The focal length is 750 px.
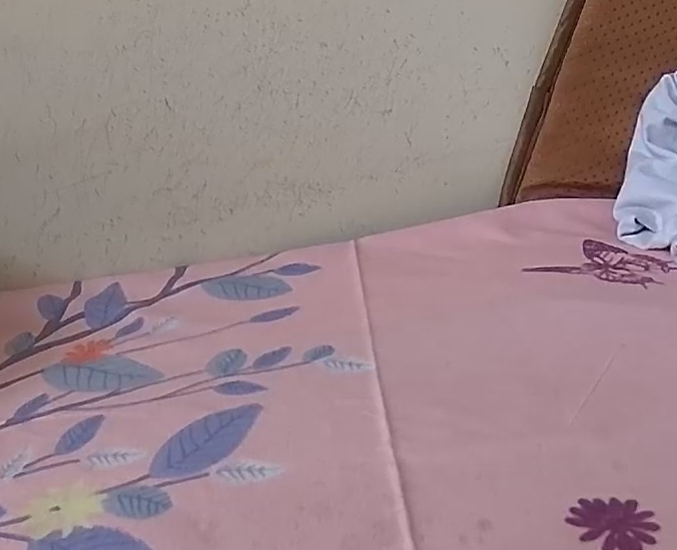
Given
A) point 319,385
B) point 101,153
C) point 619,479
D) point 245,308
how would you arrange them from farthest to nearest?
point 101,153
point 245,308
point 319,385
point 619,479

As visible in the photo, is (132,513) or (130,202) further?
(130,202)

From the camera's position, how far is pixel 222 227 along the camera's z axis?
1.448ft

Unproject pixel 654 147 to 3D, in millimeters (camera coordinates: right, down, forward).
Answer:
(179, -81, 405)

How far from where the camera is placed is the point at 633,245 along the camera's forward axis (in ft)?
1.216

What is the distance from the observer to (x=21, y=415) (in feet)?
0.960

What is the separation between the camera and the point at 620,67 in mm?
416

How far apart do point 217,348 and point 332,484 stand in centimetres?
13.0

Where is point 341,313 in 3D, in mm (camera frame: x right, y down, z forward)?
(1, 18, 351)

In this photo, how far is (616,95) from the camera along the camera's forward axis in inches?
16.58

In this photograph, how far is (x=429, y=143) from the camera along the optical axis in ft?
1.435

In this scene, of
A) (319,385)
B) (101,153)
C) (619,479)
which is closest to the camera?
(619,479)

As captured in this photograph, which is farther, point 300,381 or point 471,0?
point 471,0

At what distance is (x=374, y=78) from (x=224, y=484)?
0.888 feet

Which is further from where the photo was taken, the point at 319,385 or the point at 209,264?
the point at 209,264

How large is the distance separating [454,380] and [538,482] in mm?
68

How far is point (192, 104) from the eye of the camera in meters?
0.415

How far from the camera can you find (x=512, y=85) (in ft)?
1.412

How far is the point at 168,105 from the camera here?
0.413 metres

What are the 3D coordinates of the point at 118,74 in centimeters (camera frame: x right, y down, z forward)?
(-12.4, -11.7, 40.3)

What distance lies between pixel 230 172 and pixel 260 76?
0.192ft

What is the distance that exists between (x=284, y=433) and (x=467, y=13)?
278 millimetres

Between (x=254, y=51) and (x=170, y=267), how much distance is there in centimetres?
13.4
